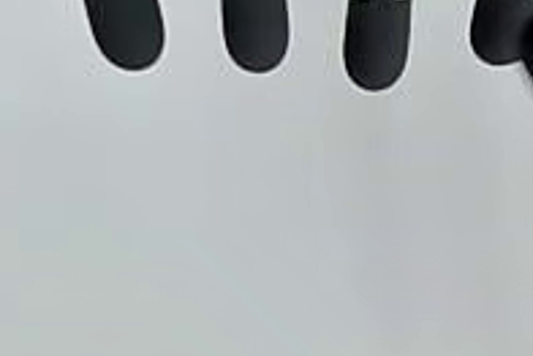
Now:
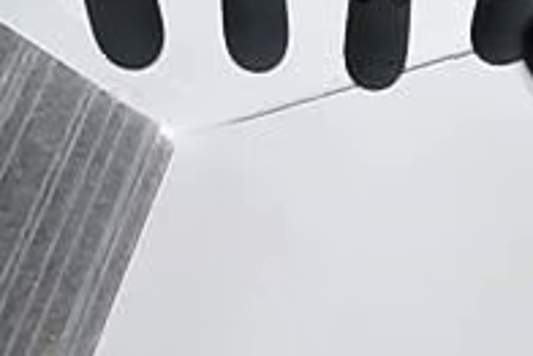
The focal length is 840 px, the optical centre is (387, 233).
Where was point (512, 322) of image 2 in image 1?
[160, 144]
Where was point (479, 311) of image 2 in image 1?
[127, 141]
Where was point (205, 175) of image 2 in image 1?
out of view
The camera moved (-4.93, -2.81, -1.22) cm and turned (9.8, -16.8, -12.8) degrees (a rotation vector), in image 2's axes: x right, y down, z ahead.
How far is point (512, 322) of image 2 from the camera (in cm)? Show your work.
In image 1: (160, 144)
Lens distortion: small
With the camera's turn undone = (160, 144) rotated by (-9.8, 16.8, 12.8) degrees = (419, 269)
Parallax in x = 419 − 512 = -93 px
Pixels from centre = 419 − 387 = 32 px
Depth = (focal length × move right − pixels from centre × move ahead) ÷ parallax = (840 × (-4.93) − 32 × (-1.22)) ÷ (-93) = (-4141.2 − (-39.04)) ÷ (-93) = -4102.16 ÷ (-93) = 44.1 cm
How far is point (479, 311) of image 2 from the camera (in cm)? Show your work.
In image 1: (127, 141)
Lens distortion: small
With the camera's turn undone = (127, 141) rotated by (-9.8, 16.8, 12.8) degrees = (390, 260)
Parallax in x = 390 − 479 = -89 px
Pixels from centre = 390 − 387 = 3 px
Depth = (focal length × move right − pixels from centre × move ahead) ÷ parallax = (840 × (-4.93) − 3 × (-1.22)) ÷ (-89) = (-4141.2 − (-3.66)) ÷ (-89) = -4137.54 ÷ (-89) = 46.5 cm
